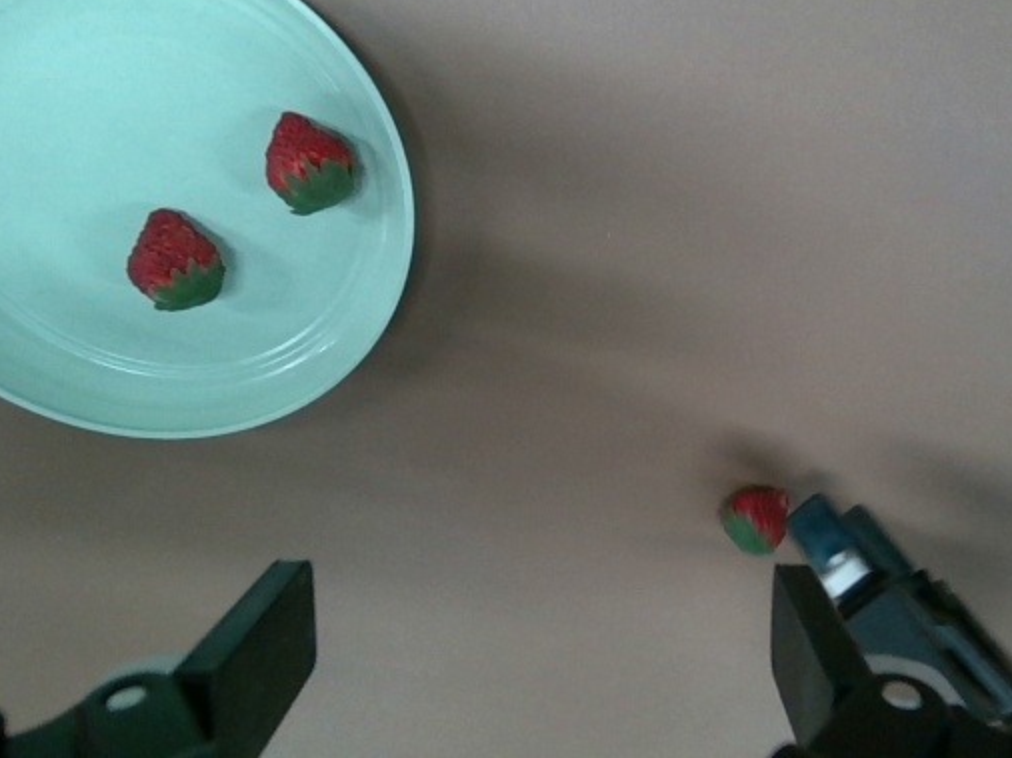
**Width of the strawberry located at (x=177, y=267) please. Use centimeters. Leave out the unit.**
3.4

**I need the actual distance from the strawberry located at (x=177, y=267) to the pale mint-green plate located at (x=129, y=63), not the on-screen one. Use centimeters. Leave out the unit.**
7.6

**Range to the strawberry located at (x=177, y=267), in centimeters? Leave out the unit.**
28.7

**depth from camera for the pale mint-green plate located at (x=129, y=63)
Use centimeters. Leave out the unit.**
28.2

